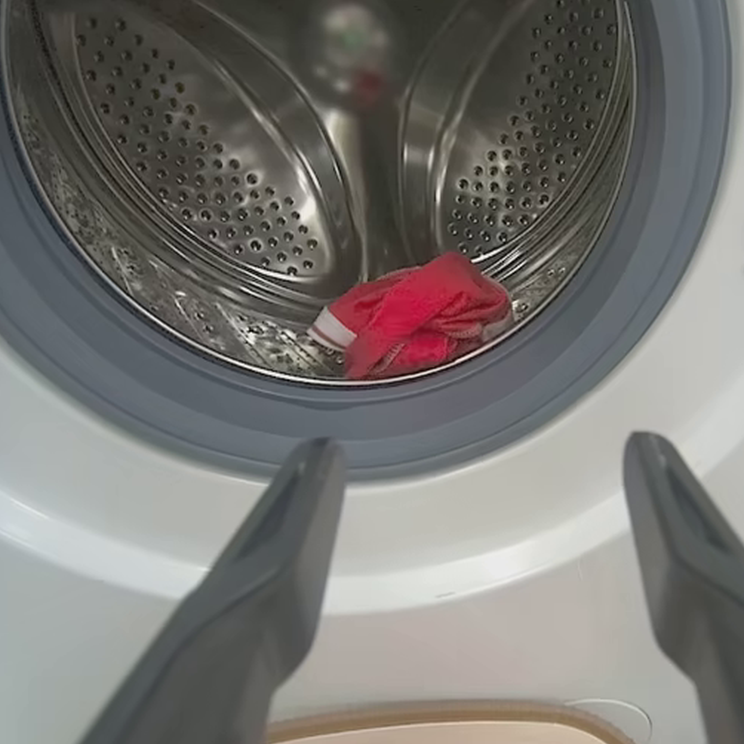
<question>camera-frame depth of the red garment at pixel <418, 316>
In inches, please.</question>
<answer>About 15.8 in.</answer>
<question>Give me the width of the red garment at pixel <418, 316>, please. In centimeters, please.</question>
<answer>5.8 cm wide.</answer>
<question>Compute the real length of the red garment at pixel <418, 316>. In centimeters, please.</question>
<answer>Probably 10.0 cm.</answer>
